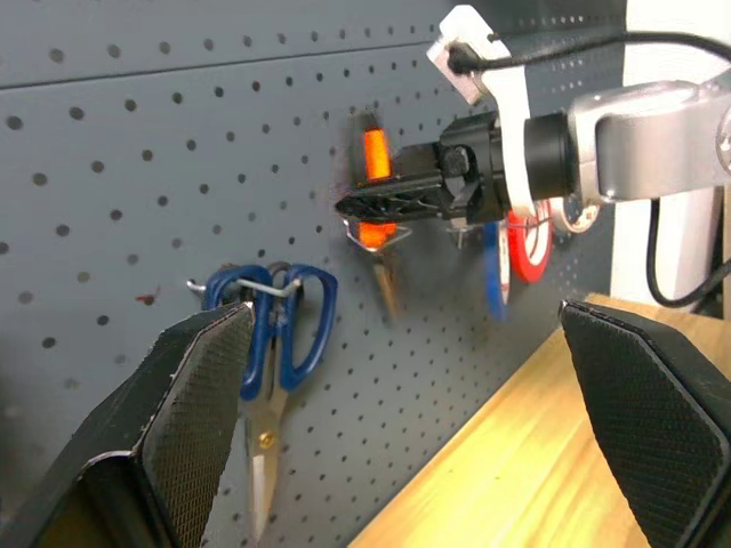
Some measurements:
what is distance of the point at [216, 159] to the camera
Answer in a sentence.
The range from the camera to the point at [216, 159] is 259 mm.
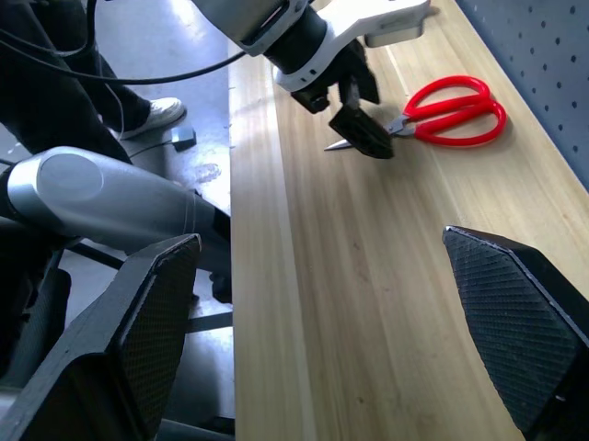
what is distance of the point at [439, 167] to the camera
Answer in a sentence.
The range from the camera to the point at [439, 167] is 308 mm.
